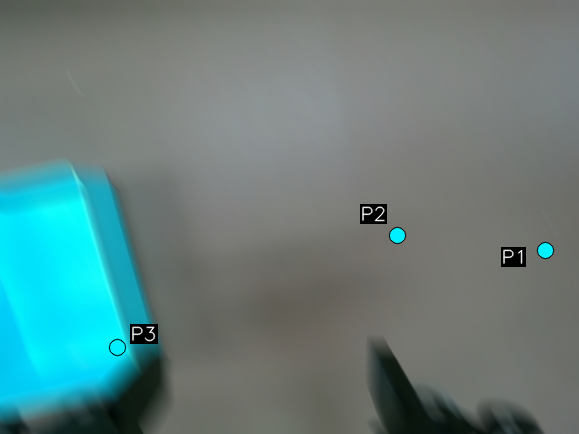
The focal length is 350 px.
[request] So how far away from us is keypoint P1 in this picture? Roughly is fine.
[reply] 59 cm.
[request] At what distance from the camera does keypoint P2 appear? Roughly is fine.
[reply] 58 cm.
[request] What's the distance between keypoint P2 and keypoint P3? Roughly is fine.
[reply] 52 cm.
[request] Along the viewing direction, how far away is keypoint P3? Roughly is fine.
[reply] 61 cm.
